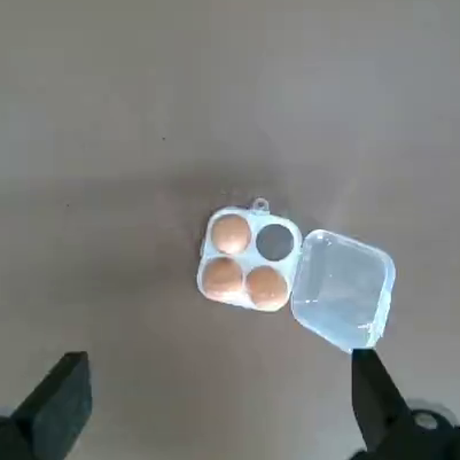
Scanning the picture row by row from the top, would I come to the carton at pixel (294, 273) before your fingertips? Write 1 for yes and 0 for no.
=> 1.
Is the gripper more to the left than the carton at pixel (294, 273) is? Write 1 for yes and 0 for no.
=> 1
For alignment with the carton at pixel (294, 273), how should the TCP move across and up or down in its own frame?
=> To center the carton at pixel (294, 273) on the tool axis, the gripper moves 5.4 centimeters right and 5.9 centimeters down.
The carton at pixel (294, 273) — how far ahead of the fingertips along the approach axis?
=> Counting only the direction the gripper points, the carton at pixel (294, 273) is ahead of the jaw tips by 29.7 centimeters.
